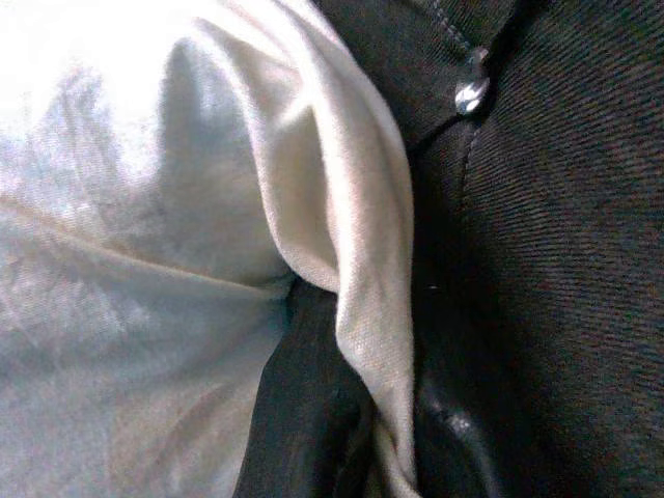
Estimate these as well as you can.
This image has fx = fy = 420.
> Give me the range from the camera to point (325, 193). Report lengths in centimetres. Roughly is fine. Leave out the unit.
7
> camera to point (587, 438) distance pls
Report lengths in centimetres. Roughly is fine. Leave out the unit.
7
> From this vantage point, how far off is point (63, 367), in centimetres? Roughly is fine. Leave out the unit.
7
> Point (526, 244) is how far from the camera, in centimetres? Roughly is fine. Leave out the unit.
7
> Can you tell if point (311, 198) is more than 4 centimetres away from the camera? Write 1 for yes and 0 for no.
1
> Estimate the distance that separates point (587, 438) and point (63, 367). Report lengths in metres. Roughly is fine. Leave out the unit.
0.09
